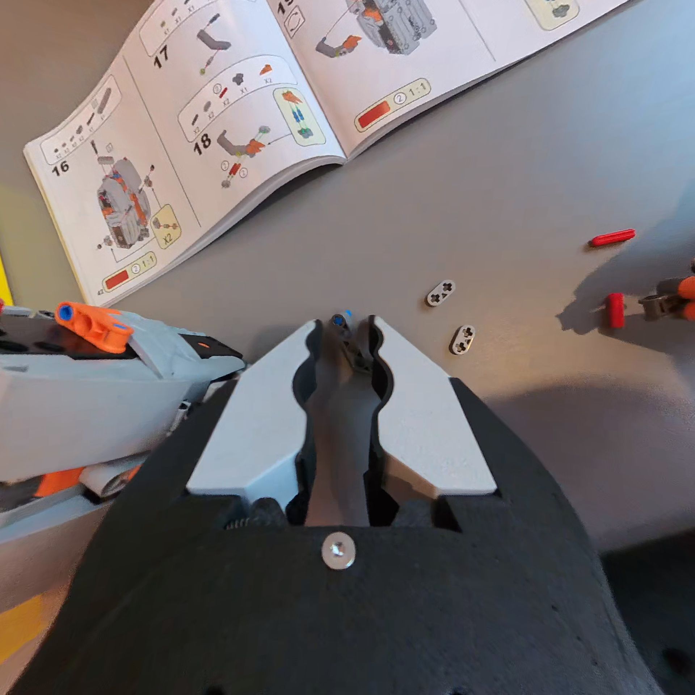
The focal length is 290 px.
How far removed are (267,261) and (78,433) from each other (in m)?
0.12

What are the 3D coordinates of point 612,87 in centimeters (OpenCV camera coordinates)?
(12.6, -12.3, 13.9)

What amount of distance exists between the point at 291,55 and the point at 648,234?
205 millimetres

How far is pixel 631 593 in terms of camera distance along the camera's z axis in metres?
0.12

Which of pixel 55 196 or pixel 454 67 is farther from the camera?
pixel 55 196

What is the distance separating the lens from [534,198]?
0.14m

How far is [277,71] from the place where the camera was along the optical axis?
0.497ft

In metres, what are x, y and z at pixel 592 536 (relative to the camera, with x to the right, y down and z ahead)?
(0.112, 0.087, 0.134)

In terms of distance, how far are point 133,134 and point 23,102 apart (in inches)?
4.09

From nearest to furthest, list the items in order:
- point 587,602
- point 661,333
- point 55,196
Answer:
1. point 587,602
2. point 661,333
3. point 55,196

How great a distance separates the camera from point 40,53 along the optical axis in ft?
0.65

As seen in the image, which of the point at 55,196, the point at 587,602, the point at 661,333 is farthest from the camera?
the point at 55,196

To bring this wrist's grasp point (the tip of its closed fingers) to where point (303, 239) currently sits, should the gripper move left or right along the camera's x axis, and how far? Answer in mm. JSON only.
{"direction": "left", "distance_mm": 24}

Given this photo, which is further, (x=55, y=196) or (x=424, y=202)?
(x=55, y=196)

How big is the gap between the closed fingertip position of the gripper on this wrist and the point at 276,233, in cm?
6.5

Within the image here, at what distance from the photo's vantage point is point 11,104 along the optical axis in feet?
0.66

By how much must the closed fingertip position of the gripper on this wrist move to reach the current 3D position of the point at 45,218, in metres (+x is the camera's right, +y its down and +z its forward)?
(-0.199, -0.071, 0.040)

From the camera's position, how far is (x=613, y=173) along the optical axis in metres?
0.14

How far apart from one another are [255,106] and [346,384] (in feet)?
0.49

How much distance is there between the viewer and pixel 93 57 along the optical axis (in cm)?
18.9

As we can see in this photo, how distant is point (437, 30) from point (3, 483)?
0.24 meters

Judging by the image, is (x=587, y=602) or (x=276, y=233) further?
(x=276, y=233)

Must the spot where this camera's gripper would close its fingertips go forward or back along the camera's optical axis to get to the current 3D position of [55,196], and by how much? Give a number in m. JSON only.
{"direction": "forward", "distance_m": 0.036}

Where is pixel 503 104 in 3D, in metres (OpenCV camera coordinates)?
(0.079, -0.122, 0.147)

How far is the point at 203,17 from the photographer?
0.500ft

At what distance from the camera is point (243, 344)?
16.7cm

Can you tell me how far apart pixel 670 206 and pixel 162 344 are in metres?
0.22
